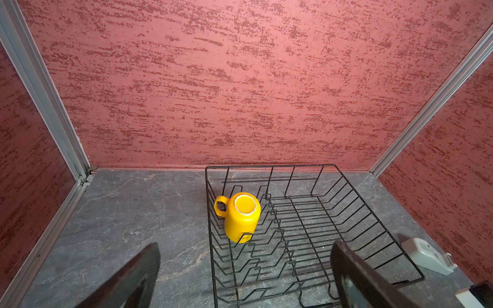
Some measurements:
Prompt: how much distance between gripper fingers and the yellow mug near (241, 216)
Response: Approximately 299 millimeters

